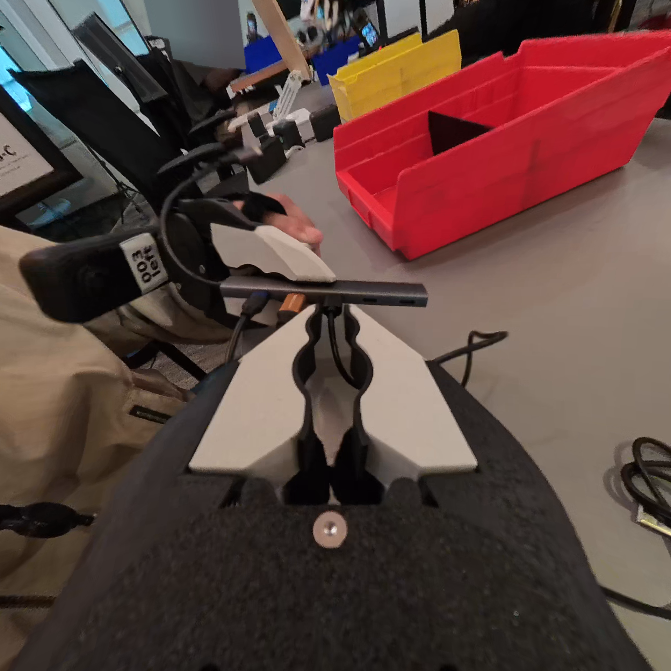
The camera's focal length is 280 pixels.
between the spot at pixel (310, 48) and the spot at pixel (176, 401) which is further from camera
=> spot at pixel (310, 48)
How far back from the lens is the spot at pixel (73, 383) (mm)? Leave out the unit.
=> 229
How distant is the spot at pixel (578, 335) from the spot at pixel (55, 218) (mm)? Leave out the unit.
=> 5039
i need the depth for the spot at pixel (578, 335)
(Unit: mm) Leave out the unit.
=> 214
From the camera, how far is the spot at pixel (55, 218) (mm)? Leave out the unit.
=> 3437
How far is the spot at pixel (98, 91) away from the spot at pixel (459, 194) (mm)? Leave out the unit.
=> 1450
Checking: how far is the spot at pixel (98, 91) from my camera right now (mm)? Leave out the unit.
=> 1027
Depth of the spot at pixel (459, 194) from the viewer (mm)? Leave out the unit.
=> 275
